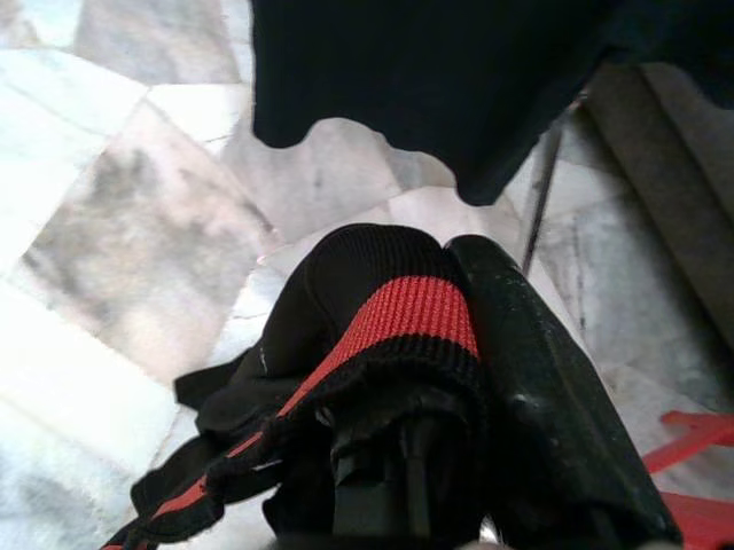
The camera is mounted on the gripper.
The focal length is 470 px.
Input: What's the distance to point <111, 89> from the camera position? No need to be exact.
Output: 804 millimeters
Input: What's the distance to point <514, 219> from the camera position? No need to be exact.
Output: 869 millimeters
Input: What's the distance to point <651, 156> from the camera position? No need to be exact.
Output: 792 millimeters
